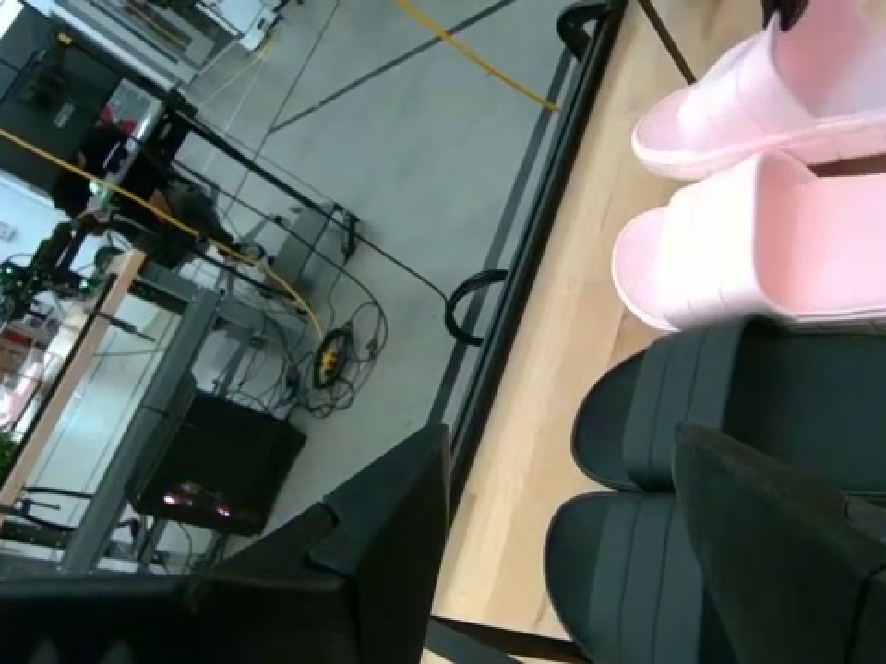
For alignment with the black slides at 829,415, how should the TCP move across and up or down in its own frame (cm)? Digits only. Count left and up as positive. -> [-14.4, -7.5]
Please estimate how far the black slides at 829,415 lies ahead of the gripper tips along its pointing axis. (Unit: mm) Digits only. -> 155
